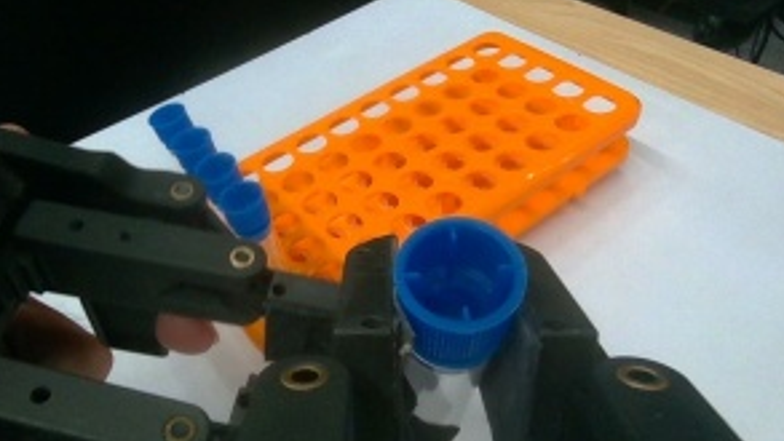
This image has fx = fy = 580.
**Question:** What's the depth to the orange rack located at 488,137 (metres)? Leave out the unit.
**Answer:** 0.313

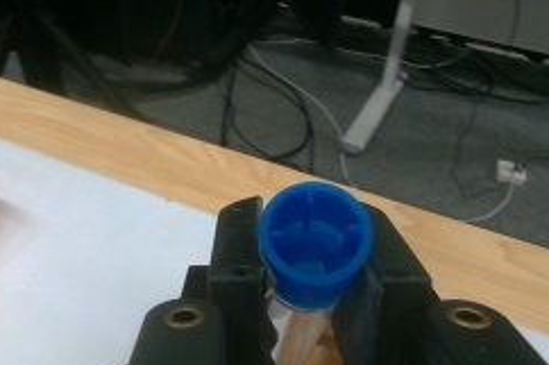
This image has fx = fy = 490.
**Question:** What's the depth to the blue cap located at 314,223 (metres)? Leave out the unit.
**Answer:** 0.089

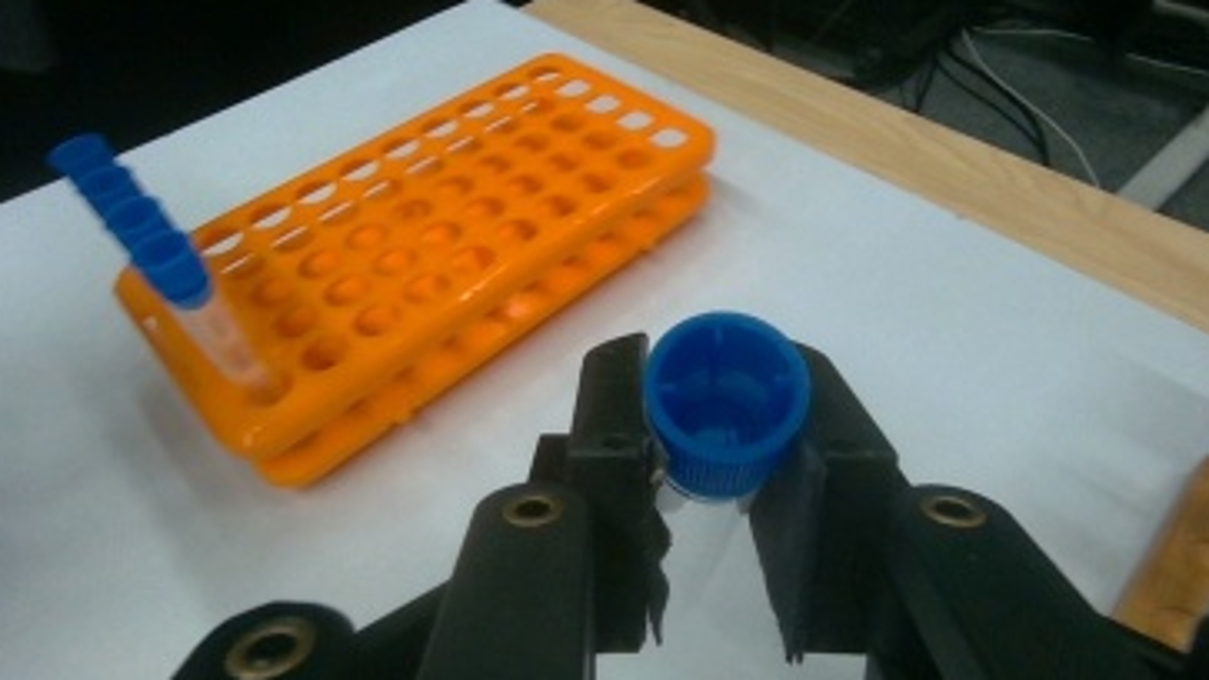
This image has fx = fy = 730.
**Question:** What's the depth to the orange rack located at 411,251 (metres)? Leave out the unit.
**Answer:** 0.294

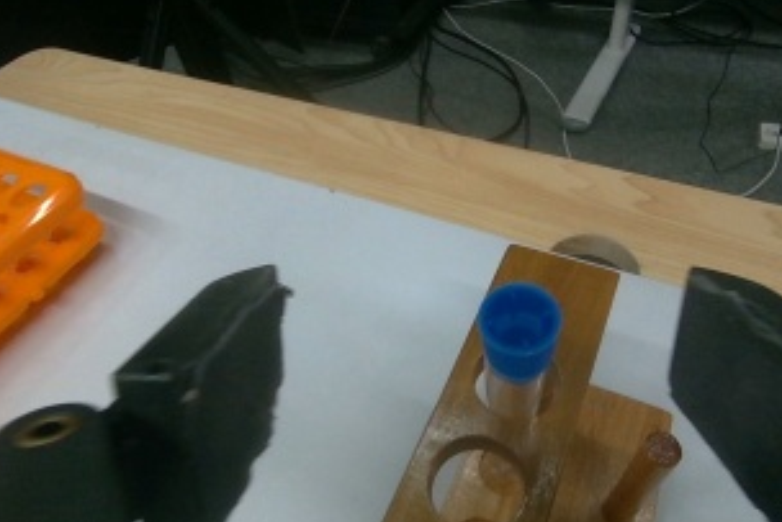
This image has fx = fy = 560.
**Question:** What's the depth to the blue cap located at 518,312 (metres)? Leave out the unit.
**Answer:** 0.114

